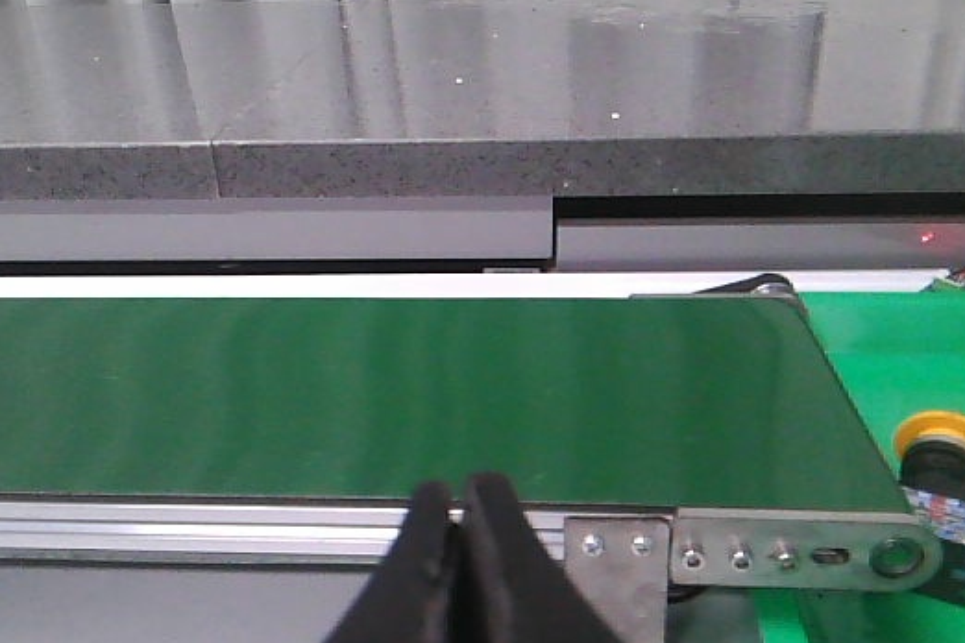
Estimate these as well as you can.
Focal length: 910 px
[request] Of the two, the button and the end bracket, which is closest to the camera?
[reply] end bracket
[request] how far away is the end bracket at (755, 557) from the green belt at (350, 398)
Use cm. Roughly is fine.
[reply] 16
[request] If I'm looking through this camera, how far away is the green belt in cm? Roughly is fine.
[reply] 36
